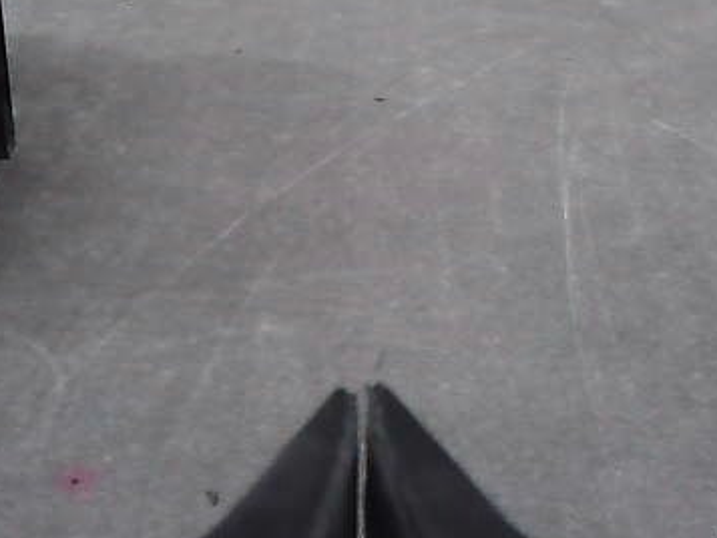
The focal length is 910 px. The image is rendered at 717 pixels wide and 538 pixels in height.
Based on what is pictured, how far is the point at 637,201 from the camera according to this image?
0.40 m

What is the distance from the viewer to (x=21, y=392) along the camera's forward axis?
27.1 centimetres

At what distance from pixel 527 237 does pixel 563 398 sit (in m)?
0.09

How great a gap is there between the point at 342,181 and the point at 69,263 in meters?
0.12

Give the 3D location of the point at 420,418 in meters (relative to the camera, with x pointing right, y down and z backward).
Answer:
(0.019, 0.046, -0.283)

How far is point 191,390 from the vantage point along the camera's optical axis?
28.0 cm

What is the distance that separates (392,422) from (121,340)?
19.7cm

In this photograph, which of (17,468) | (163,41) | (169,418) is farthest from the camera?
(163,41)

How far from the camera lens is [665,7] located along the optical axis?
62.1cm

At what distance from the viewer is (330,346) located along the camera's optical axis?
0.30 m

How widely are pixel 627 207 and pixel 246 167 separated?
0.17m

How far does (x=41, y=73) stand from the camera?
42.3 cm

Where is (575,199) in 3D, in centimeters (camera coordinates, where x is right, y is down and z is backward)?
(9.5, -3.1, -39.8)

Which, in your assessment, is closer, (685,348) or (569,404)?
(569,404)

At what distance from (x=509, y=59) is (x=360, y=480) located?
1.445 ft

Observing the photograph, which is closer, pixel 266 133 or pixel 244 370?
pixel 244 370

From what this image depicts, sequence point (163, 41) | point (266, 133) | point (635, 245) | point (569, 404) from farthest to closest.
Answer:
point (163, 41) → point (266, 133) → point (635, 245) → point (569, 404)

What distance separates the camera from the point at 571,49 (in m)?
0.54

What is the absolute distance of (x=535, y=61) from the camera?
20.26 inches

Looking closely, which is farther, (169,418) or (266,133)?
(266,133)

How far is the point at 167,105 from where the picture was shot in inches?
16.39

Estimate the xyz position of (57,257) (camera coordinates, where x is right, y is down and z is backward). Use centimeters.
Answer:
(-10.6, -0.4, -32.1)

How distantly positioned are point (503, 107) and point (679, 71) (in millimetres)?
138
